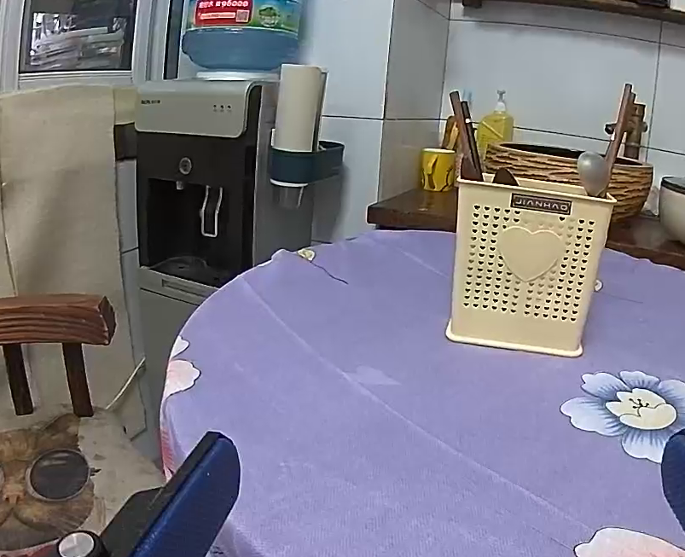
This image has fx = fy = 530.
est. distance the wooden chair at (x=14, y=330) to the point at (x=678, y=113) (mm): 1481
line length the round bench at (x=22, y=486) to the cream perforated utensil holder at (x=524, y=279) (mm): 516
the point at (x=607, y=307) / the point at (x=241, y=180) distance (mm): 689
